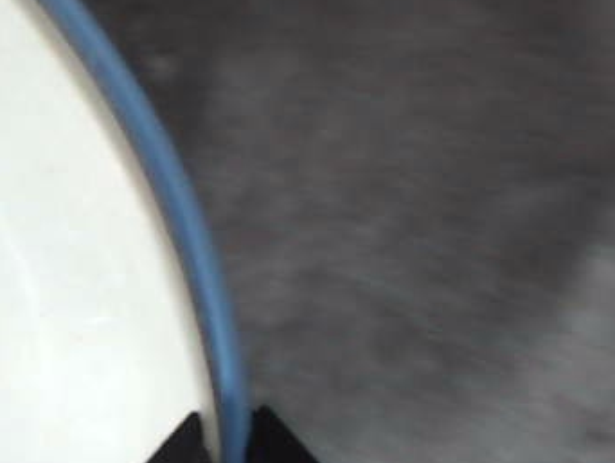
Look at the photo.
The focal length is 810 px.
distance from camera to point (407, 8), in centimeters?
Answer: About 20.4 cm.
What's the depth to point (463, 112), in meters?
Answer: Somewhere near 0.202 m.
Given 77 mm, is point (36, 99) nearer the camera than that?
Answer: no
